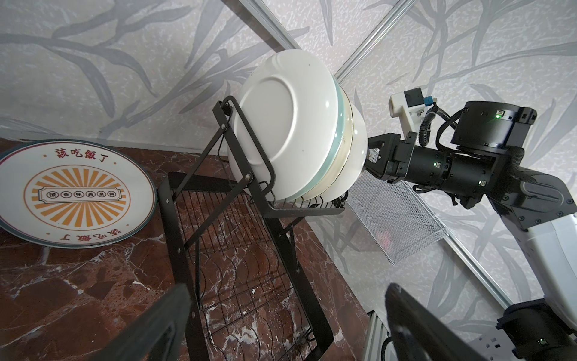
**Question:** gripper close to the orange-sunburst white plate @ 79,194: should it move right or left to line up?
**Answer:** left

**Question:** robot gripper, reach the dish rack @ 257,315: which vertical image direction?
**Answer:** down

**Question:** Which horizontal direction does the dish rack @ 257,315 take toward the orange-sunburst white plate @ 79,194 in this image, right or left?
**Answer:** left

